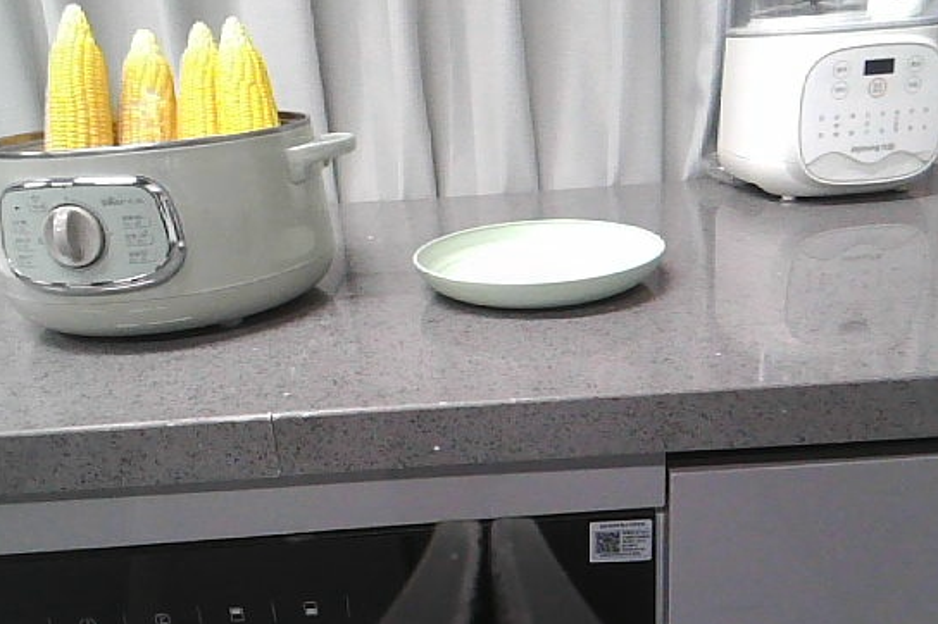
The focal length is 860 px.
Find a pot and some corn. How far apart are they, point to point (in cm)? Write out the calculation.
Pot: pixel (202, 231), depth ≈ 57.4 cm
Corn: pixel (80, 107), depth ≈ 66.9 cm
Offset across the image ≈ 16.6 cm
Depth offset = 66.9 - 57.4 = 9.5 cm
Distance = sqrt(offset across the image^2 + depth offset^2) = sqrt(16.6^2 + 9.5^2) = 19.1 cm
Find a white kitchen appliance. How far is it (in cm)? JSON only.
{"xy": [835, 73], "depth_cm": 82.8}
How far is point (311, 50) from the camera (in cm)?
101.1
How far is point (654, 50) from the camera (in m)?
1.021
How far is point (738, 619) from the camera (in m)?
0.558
